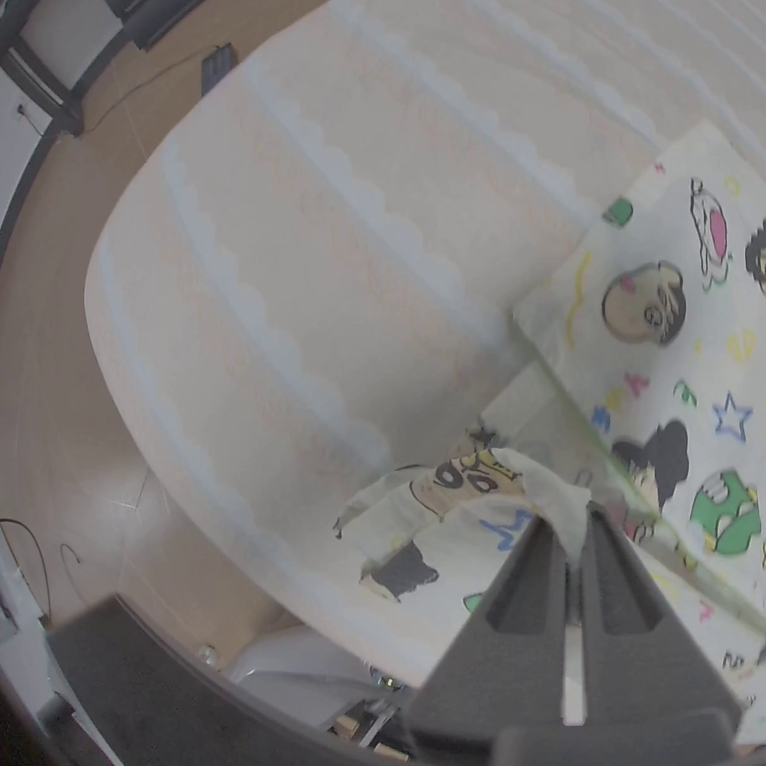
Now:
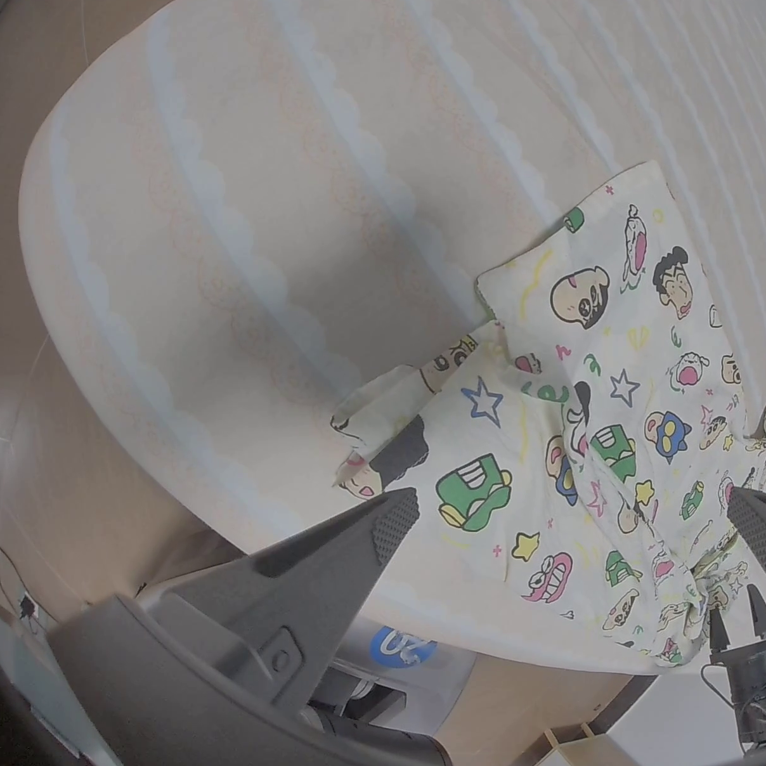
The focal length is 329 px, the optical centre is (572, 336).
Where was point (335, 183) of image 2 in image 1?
[334, 238]
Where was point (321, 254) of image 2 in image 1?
[329, 314]
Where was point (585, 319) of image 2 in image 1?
[658, 333]
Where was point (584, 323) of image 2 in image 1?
[659, 339]
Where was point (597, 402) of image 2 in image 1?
[697, 444]
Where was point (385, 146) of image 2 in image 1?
[380, 188]
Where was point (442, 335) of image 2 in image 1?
[476, 388]
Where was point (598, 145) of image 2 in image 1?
[632, 123]
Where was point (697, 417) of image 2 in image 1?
out of view
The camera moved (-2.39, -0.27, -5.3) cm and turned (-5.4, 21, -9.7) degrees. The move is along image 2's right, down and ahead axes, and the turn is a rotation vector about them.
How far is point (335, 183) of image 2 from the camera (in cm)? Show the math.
Match in image 1: (334, 238)
Lens distortion: too large to triangulate
Depth ≈ 13.2 cm
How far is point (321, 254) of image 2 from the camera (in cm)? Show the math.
Match in image 1: (329, 314)
Lens distortion: too large to triangulate
Depth ≈ 13.2 cm
